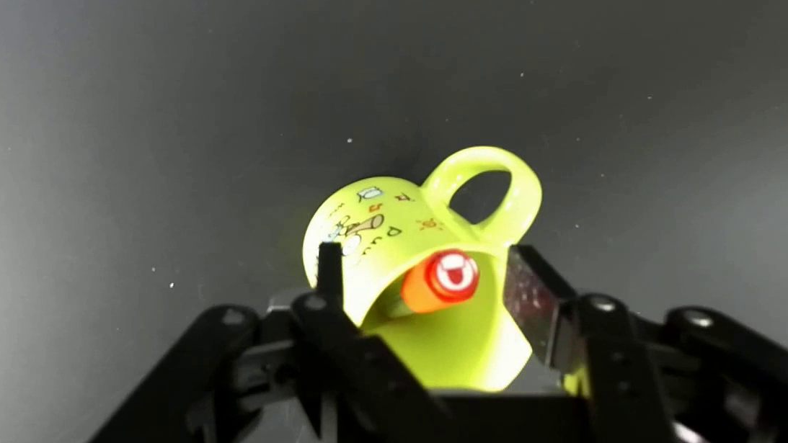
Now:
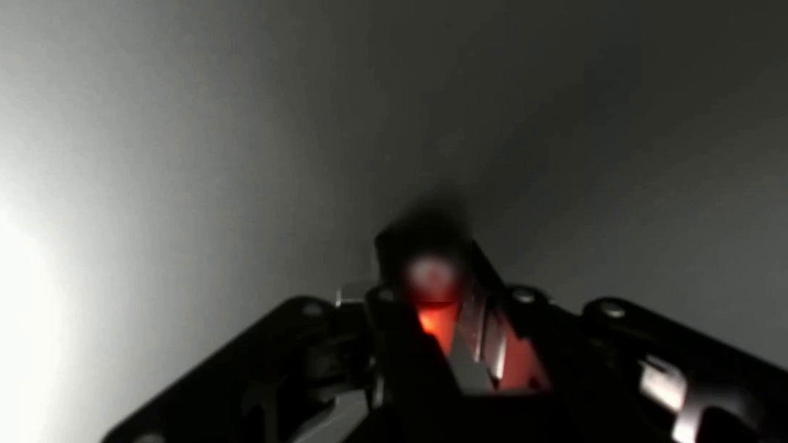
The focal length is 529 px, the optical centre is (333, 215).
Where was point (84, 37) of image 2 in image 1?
out of view
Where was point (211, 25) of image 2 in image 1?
out of view
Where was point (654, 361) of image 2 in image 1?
on the gripper
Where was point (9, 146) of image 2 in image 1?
out of view
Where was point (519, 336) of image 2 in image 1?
on the gripper
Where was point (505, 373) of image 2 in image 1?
on the gripper
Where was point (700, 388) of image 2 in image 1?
on the gripper
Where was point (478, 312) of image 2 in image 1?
on the gripper
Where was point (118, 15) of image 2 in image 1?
out of view
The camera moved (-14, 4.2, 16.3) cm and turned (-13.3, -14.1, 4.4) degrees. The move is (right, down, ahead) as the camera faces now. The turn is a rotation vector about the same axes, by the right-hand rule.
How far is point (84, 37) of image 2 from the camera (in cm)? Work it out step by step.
Match in image 1: out of view, so can't triangulate
Depth by eye ~ 13.4 cm
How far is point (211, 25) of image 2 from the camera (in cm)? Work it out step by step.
Match in image 1: out of view, so can't triangulate
Depth by eye ~ 13.4 cm
